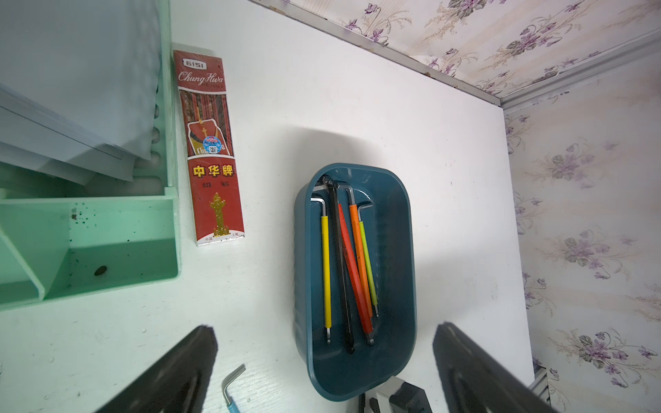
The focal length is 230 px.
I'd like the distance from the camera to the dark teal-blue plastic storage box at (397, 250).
13.5 inches
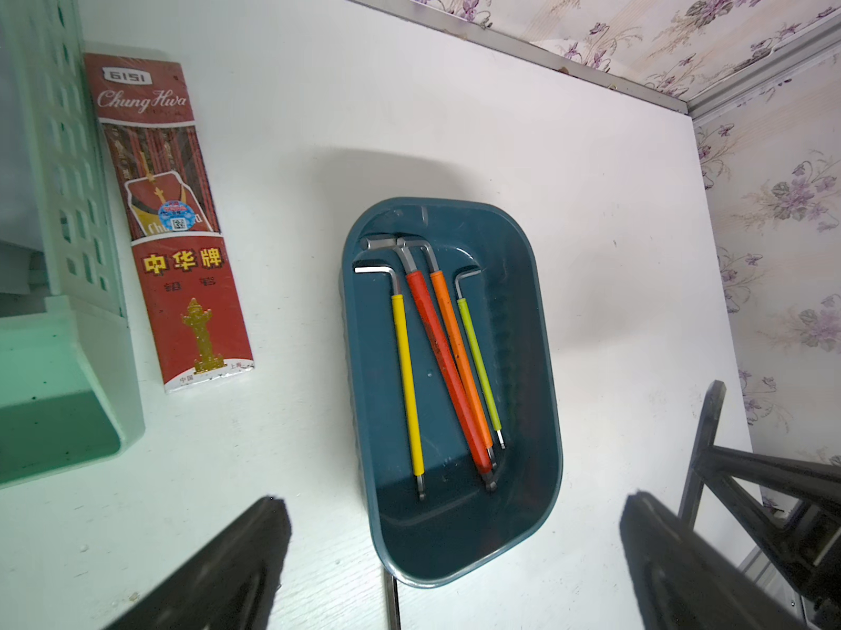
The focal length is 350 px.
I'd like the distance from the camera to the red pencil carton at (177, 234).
8.7 inches
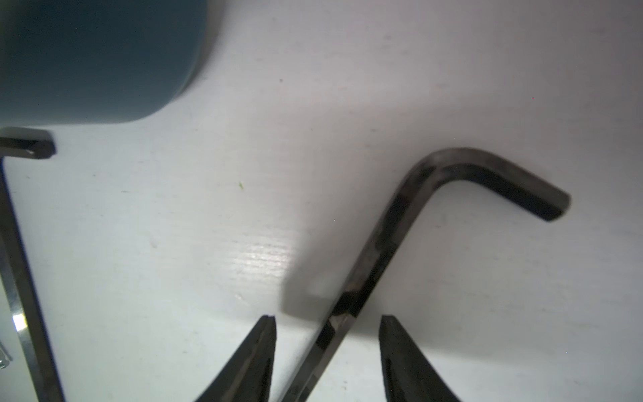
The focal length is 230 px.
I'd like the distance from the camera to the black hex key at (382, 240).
3.5 inches
